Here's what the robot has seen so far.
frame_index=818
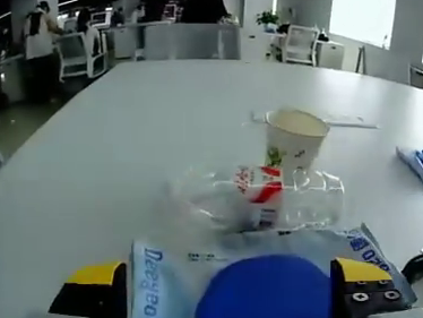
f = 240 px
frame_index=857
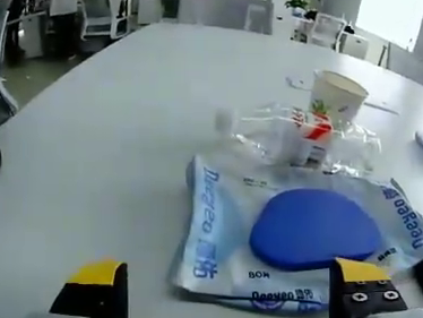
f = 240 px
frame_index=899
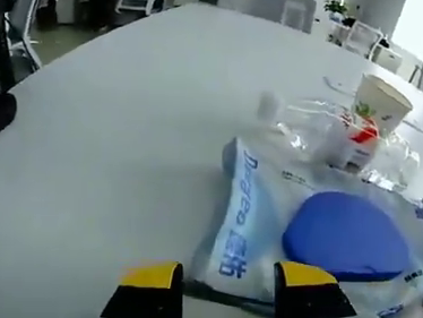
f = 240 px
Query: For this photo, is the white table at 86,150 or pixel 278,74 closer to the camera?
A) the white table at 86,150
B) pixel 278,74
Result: A
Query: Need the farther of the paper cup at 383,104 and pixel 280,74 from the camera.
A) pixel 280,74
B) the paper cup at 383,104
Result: A
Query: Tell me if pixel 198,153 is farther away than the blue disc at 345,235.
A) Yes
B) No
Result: A
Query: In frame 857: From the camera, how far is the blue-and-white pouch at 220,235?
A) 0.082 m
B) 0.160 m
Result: B
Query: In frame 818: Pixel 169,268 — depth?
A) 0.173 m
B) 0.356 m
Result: A
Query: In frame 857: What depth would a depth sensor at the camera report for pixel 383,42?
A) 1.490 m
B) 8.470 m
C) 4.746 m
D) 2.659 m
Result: D
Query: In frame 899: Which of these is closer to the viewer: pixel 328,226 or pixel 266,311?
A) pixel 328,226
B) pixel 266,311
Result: B
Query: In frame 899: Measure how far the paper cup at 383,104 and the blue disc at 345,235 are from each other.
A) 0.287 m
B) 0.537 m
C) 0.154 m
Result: C
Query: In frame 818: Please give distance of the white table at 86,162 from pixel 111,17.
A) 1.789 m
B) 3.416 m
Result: B
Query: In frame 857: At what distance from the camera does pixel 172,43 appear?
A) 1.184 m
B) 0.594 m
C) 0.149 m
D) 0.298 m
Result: B
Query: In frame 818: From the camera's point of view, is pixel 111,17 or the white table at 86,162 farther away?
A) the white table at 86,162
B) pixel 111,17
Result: B
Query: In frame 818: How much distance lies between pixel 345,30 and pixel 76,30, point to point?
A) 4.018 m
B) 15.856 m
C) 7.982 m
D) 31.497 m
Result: A
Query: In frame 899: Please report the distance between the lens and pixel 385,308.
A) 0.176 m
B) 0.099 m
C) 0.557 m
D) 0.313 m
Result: B
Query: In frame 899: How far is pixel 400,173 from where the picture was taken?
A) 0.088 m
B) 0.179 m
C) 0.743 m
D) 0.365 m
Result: B
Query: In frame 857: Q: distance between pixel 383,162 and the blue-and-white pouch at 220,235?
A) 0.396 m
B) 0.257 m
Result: B
